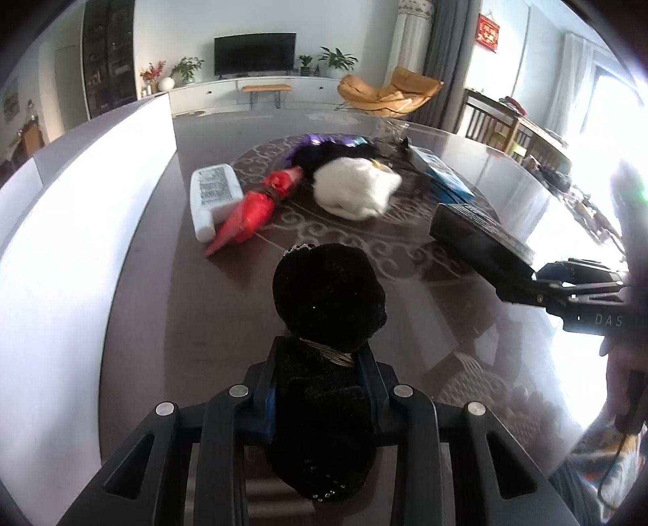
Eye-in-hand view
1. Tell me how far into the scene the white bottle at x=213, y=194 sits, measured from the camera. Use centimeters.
21
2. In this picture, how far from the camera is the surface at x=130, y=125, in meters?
0.16
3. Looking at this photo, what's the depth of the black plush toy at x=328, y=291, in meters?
0.10
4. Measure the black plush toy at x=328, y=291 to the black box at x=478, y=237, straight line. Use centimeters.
13
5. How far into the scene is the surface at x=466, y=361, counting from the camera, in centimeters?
15
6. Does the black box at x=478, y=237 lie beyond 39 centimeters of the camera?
no
